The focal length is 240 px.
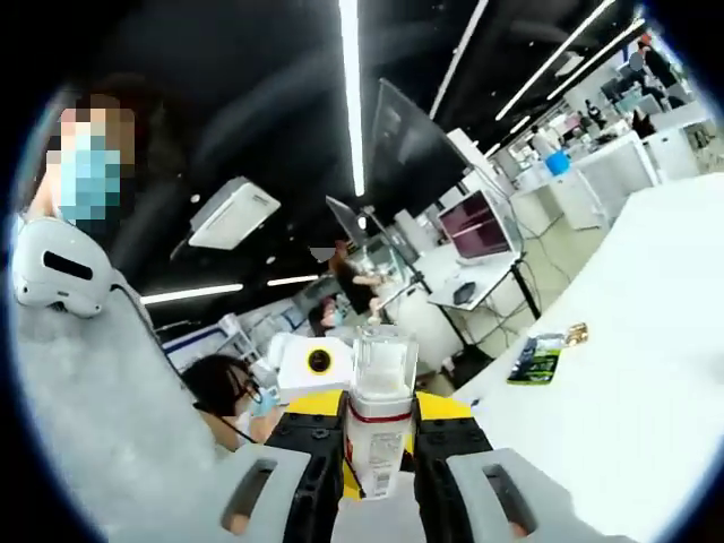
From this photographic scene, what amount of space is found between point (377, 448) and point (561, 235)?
11.434 feet

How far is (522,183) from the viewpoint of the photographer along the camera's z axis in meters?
2.746

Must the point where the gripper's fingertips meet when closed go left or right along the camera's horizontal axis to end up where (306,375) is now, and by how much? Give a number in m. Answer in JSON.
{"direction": "left", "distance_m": 0.076}

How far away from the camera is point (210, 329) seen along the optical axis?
168.08 inches

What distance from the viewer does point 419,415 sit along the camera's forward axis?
0.286ft

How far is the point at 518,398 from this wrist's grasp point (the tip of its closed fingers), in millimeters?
382

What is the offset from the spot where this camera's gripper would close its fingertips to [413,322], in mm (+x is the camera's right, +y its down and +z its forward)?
(276, 256, 1745)

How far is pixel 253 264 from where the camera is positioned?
417.5cm

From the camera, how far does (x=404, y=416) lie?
9.9 centimetres

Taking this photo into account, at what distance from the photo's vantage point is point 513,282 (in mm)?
1893

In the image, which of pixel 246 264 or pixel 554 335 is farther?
pixel 246 264

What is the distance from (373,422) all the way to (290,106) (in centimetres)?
244.4

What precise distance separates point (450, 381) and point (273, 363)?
67.53 inches

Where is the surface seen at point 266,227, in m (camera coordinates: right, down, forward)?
(-1.757, -0.887, 3.427)

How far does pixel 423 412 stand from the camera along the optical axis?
87 mm

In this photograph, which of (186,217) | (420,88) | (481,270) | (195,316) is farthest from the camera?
(195,316)

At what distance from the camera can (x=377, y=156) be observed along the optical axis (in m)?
0.917

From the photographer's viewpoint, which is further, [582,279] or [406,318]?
[406,318]

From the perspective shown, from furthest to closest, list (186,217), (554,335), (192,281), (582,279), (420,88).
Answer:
(192,281) > (420,88) > (186,217) > (582,279) > (554,335)

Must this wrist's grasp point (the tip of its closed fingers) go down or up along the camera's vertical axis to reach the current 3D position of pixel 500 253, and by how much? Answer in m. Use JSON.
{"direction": "up", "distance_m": 0.154}

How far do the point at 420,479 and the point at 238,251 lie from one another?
4.098 m

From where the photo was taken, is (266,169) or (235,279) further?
(235,279)

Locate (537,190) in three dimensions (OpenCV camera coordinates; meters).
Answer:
(2.443, -1.422, 2.844)

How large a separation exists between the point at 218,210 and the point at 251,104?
1.072m

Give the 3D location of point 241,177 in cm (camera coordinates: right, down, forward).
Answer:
(-133.3, -104.9, 190.1)

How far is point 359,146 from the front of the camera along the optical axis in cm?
271.1

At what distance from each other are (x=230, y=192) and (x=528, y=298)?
247.3 cm
